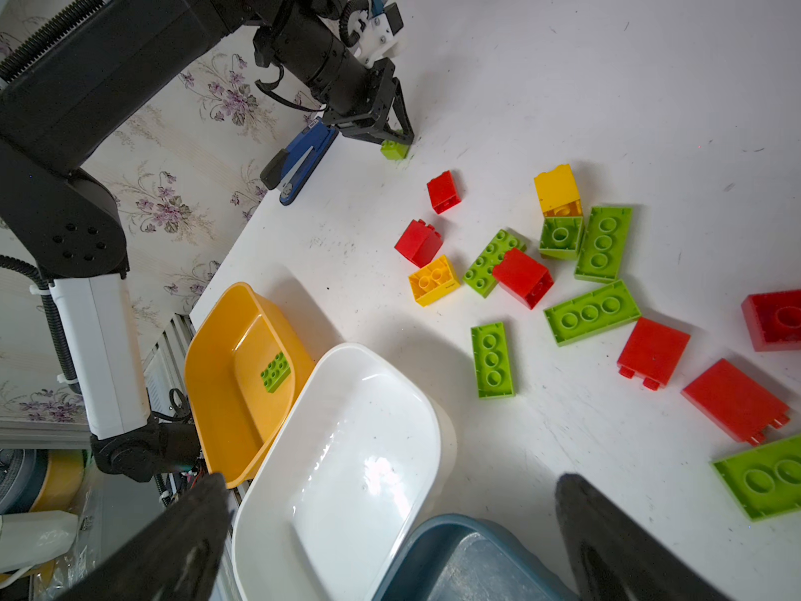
Prompt: For a person facing the camera, which one is on their left, the long green brick seen at 601,309 or the hollow yellow brick seen at 434,280?
Response: the long green brick

Prompt: Where should a text box go to avoid covering the long green brick seen at 601,309, left or right?
Response: left

